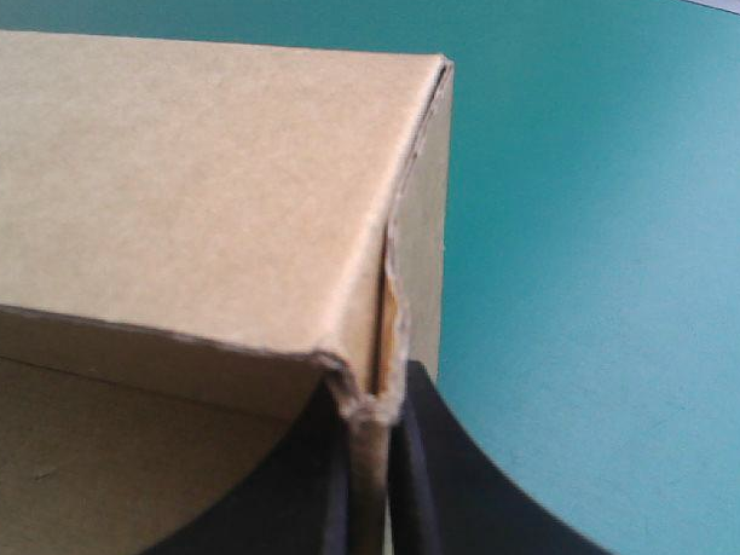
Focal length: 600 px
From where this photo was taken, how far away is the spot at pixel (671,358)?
Approx. 10.7 inches.

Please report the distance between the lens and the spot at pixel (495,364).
Approx. 11.1 inches.

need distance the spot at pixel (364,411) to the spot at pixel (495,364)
Approx. 7.8 inches.

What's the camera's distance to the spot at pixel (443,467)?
Approx. 3.2 inches.

